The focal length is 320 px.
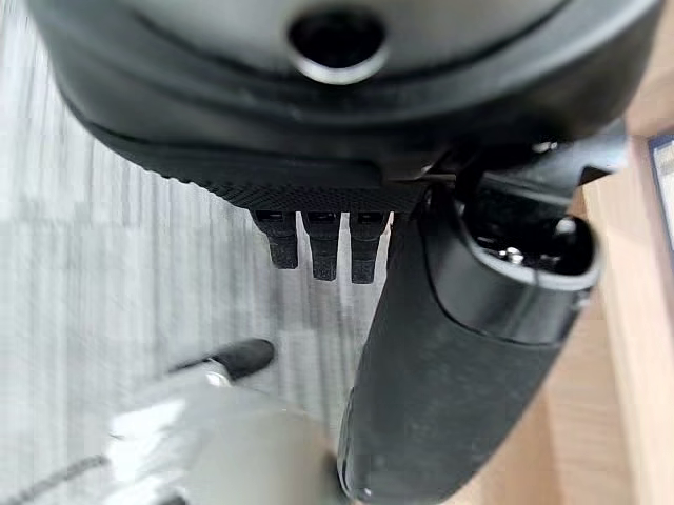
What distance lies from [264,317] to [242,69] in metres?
0.643

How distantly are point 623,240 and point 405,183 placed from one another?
43.0 cm

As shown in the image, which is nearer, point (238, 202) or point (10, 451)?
point (238, 202)

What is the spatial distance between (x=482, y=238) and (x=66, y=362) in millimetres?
713

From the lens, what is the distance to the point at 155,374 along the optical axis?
0.575 metres

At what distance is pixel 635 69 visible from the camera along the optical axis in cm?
5.0

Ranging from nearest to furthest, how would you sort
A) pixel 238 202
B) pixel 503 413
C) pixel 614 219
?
1. pixel 503 413
2. pixel 238 202
3. pixel 614 219

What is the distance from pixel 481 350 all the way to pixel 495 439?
3.2 cm

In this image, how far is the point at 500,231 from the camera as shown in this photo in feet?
0.197

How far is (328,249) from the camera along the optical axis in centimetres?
15.3

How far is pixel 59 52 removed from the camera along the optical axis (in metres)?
0.046

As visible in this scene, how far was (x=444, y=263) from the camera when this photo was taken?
6.0 cm

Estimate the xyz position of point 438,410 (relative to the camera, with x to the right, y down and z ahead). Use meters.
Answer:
(0.022, 0.037, 0.080)

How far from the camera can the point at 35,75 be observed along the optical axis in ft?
1.848

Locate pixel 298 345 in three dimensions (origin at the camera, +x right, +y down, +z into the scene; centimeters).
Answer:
(-11.4, 17.1, 67.1)

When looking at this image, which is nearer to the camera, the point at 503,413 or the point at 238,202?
the point at 503,413

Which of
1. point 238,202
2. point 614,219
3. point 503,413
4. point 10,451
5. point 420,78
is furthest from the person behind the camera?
point 10,451

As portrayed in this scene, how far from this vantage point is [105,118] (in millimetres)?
54

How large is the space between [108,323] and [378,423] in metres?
0.642

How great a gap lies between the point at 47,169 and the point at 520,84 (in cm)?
77.1

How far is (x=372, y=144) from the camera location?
5.5 cm

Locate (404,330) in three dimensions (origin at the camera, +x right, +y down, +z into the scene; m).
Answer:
(0.012, 0.016, 0.074)

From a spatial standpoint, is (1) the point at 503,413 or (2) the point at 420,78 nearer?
(2) the point at 420,78
